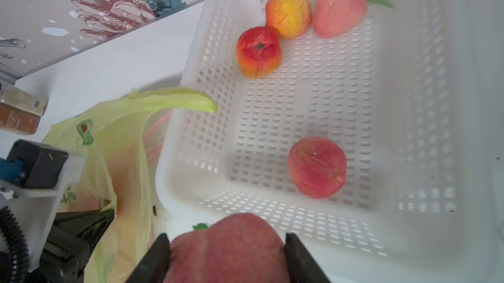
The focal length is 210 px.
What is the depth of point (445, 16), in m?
0.189
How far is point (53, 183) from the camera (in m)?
0.175
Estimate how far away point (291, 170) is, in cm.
24.1
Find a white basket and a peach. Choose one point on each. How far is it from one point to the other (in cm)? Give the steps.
White basket: at (378, 89), depth ≈ 27.5 cm
Peach: at (289, 9), depth ≈ 29.5 cm
Offset across the image ≈ 15.2 cm
Depth offset = 29.5 - 27.5 = 2.0 cm
Straight-line distance = √(offset across the image² + depth offset²) = √(15.2² + 2.0²) = 15.3 cm
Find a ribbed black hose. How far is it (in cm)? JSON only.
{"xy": [20, 262], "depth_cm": 15.0}
